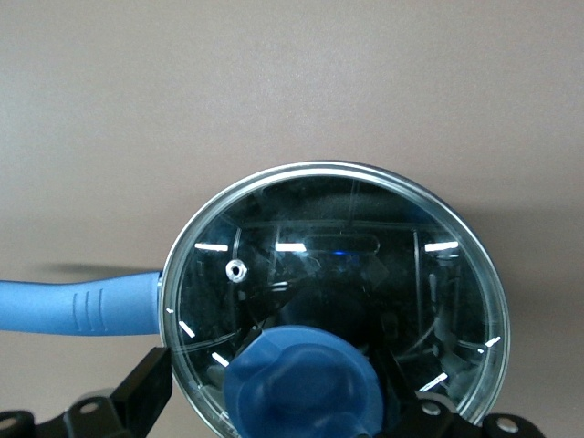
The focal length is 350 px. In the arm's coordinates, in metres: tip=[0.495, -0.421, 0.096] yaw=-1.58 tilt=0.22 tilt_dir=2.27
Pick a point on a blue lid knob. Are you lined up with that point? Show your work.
Blue lid knob: at (307, 383)
Spot straight below the gripper: (272, 356)
Offset right in the image ≈ 0.021 m
Offset up in the image ≈ 0.013 m, ignoring height (the point only appears below the landing spot because of the viewpoint)
Image right, in the arm's axes = (cos(yaw), sin(yaw)) = (cos(-1.58), sin(-1.58)) = (-0.009, -1.000)
Image up, in the arm's axes = (-sin(yaw), cos(yaw)) = (1.000, -0.009)
Move = offset right × image right + offset up × image up = 0.021 × (-0.009, -1.000) + 0.013 × (1.000, -0.009) = (0.013, -0.021) m
Target = tip + move = (0.495, -0.421) + (0.013, -0.021) = (0.508, -0.442) m
Length of the move = √(0.013² + (-0.021)²) = 0.025 m
Lined up (within 0.02 m)? 0.025 ≥ 0.02, so no
